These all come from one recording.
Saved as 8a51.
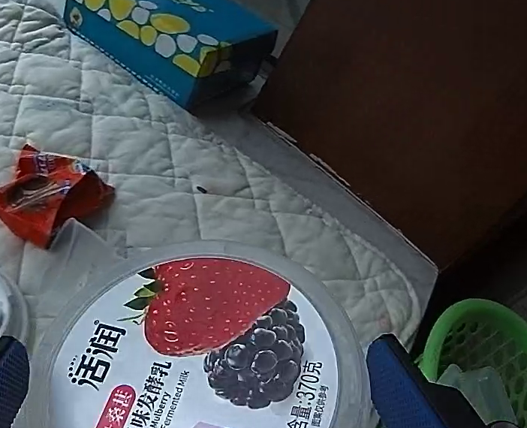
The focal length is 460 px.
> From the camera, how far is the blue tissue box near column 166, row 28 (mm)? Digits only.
441
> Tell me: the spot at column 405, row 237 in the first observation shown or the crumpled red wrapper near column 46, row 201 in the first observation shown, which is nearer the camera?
crumpled red wrapper near column 46, row 201 in the first observation shown
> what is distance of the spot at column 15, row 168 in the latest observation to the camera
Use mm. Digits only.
337
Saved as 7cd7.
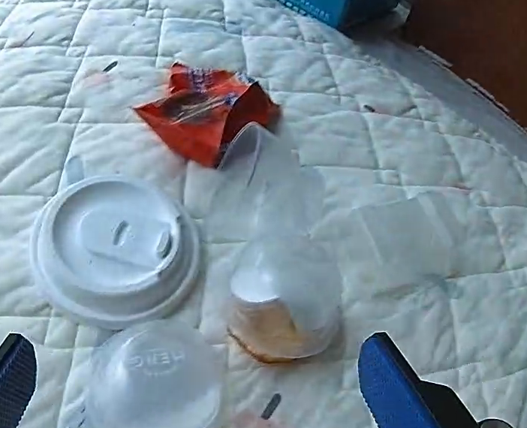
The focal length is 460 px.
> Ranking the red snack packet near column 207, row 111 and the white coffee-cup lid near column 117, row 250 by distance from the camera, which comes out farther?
red snack packet
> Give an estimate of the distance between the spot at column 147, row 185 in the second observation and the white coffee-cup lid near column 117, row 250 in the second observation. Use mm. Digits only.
45
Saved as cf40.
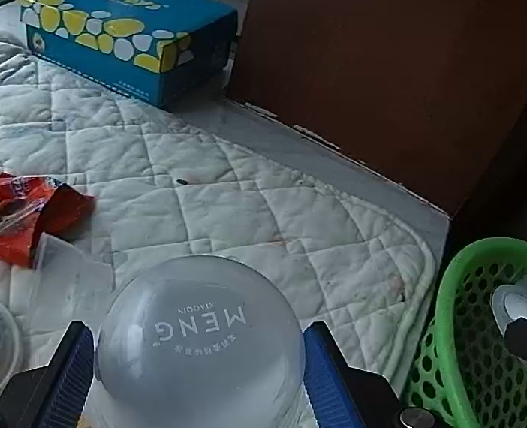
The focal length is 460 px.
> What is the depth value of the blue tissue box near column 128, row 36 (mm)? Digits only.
430
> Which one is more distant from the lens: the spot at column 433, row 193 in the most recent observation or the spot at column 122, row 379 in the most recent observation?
spot at column 433, row 193 in the most recent observation
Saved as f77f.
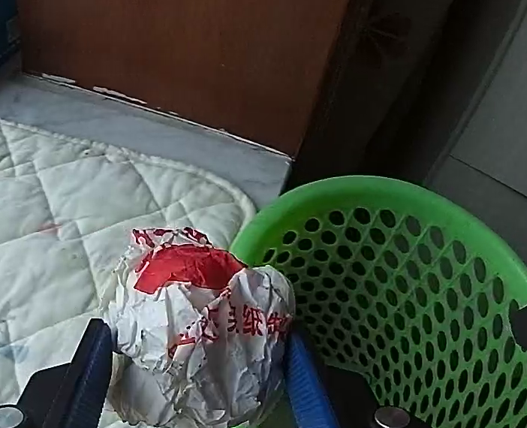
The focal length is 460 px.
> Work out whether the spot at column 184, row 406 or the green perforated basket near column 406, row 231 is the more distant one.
green perforated basket near column 406, row 231
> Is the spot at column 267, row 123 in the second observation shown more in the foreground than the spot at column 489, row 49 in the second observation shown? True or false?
True.
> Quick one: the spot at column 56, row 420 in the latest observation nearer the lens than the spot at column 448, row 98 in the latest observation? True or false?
True.
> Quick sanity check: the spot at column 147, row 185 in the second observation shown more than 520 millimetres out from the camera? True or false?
False.
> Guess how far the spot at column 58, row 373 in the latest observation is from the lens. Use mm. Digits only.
86
